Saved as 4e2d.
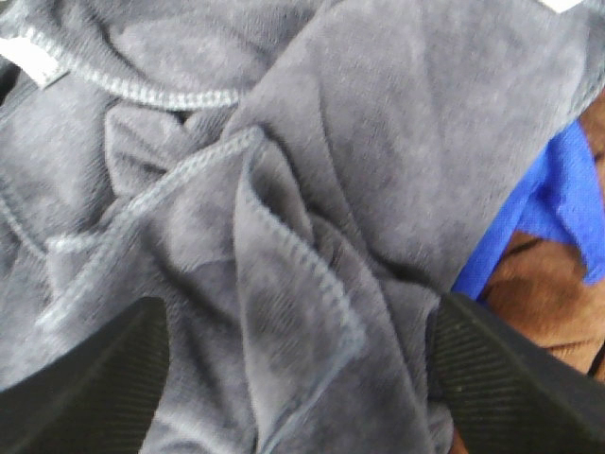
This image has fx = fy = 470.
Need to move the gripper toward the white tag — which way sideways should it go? Left
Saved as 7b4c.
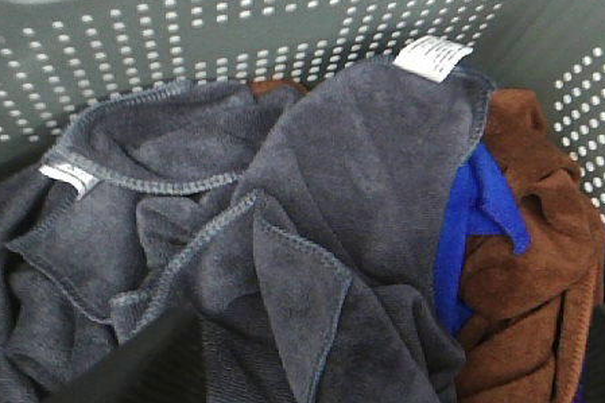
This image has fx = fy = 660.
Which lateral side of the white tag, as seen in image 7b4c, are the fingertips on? Left
